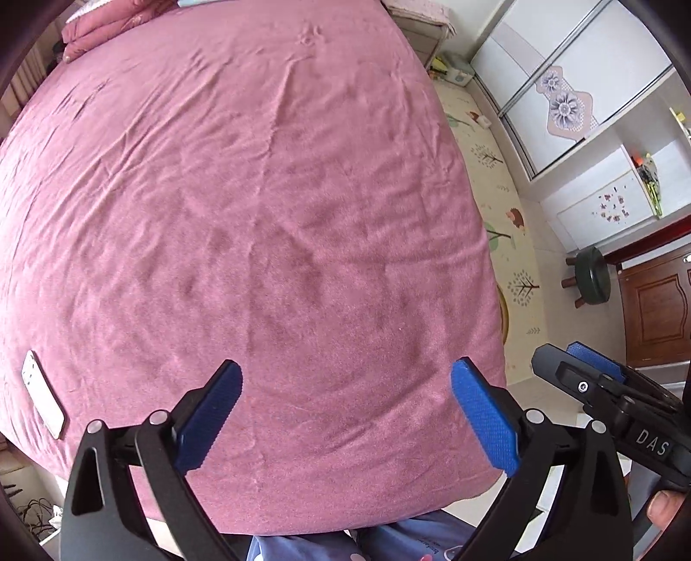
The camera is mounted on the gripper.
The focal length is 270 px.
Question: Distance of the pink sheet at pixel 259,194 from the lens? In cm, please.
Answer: 34 cm.

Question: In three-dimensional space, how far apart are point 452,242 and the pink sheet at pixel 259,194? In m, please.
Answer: 0.30 m.

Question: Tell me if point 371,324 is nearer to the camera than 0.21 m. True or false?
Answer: False.

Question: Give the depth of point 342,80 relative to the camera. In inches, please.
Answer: 17 in.

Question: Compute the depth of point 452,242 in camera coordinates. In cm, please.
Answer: 40 cm.

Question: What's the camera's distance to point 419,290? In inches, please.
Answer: 14 in.

